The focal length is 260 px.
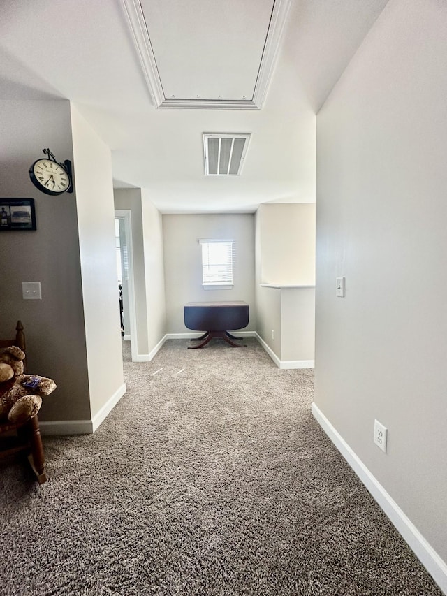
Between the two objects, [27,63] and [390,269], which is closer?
[390,269]

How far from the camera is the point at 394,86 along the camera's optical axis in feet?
3.54

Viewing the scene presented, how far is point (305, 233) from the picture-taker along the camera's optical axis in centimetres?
421

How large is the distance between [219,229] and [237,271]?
33.0 inches

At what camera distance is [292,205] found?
4160mm

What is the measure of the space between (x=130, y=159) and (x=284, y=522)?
9.66ft

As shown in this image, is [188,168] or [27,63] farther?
[188,168]

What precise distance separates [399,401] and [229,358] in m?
2.59

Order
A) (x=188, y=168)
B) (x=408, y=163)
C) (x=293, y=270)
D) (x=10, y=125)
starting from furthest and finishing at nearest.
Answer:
1. (x=293, y=270)
2. (x=188, y=168)
3. (x=10, y=125)
4. (x=408, y=163)

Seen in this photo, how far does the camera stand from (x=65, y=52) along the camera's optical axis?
1.31 m

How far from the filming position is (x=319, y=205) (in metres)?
1.85

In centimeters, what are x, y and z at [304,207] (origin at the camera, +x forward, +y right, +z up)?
(416, 132, 146)

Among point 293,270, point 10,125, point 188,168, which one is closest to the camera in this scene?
point 10,125

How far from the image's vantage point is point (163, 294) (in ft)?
15.3

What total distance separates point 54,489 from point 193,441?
78 cm

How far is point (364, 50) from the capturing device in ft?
4.15

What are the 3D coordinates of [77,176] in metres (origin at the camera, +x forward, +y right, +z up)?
(1.77, -1.01, 0.84)

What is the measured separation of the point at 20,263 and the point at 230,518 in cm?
198

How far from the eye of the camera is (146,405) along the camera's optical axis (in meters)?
2.26

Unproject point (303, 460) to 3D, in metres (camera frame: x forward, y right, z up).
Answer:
(1.53, 0.48, -0.97)

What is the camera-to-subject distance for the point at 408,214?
1.03 m

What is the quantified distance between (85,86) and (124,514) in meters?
2.34

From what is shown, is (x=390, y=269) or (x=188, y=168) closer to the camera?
(x=390, y=269)
